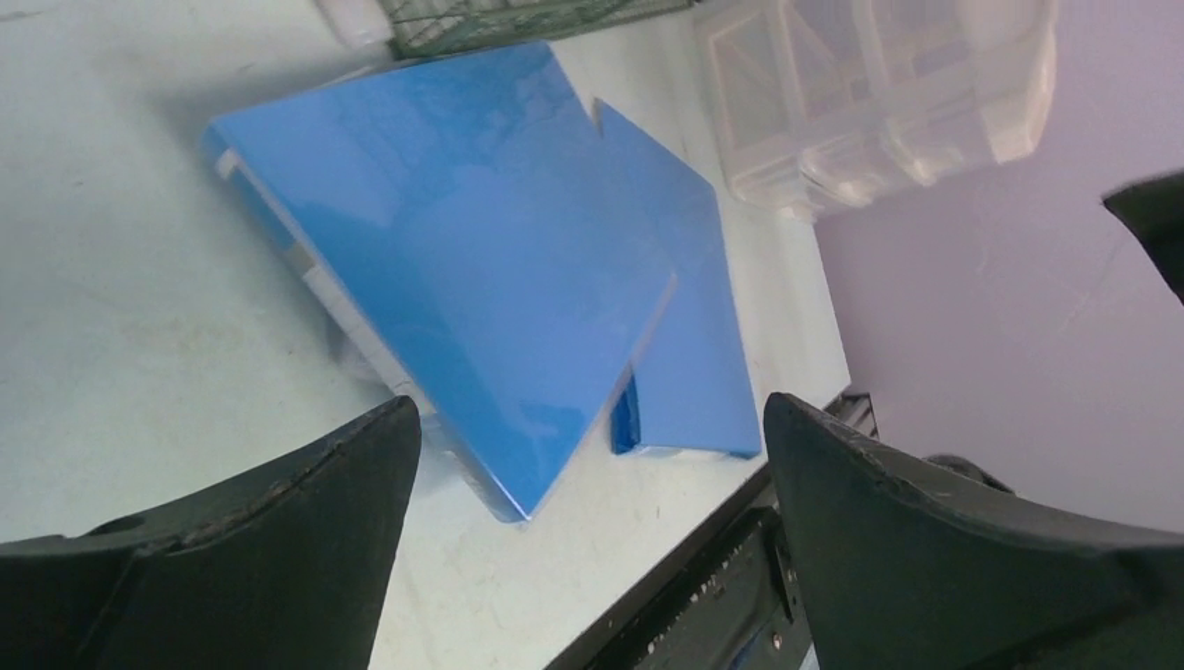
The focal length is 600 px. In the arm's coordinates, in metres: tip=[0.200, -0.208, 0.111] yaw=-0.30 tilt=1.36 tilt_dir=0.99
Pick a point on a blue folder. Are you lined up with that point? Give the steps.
Blue folder: at (462, 231)
Spot straight below the gripper: (350, 450)
Gap right in the image ≈ 0.018 m
Gap up in the image ≈ 0.086 m
Image right, in the arm's axes = (cos(yaw), sin(yaw)) = (cos(-0.30), sin(-0.30)) = (0.955, -0.296)
Image up, in the arm's axes = (-sin(yaw), cos(yaw)) = (0.296, 0.955)
Move = gap right · image right + gap up · image up = 0.018 · (0.955, -0.296) + 0.086 · (0.296, 0.955) = (0.043, 0.077) m
Target = tip + move = (0.200, -0.208) + (0.043, 0.077) = (0.243, -0.131) m
Distance to move = √(0.043² + 0.077²) = 0.088 m
Lined up (within 0.02 m)? 0.088 ≥ 0.02, so no
